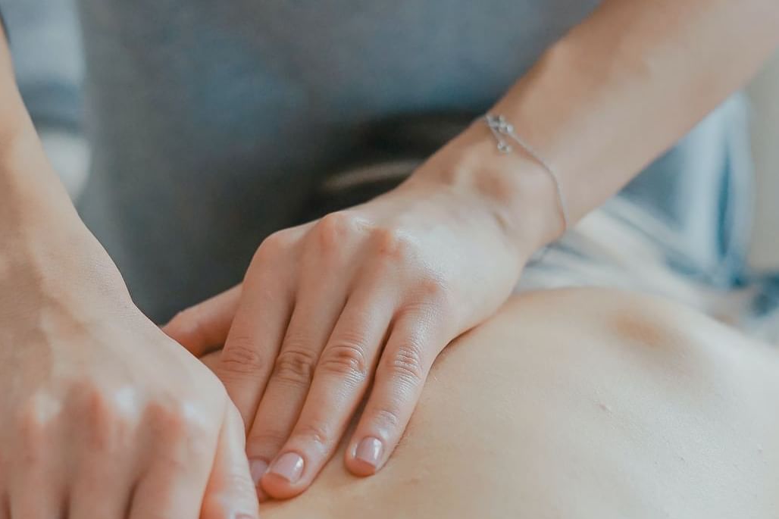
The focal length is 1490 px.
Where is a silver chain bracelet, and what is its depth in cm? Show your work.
Location: (505, 148)
Edge pixels: (489, 114), (568, 229)
Size in the image = √((568 - 489)² + (229 - 114)²) = 140 px
Physical size ≈ 5.2 cm
Distance = focal length × physical size / size in the image = 1490 × 5.2 / 140 = 55.3 cm
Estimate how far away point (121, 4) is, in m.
0.63
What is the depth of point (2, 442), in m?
0.40
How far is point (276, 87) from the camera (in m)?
0.64
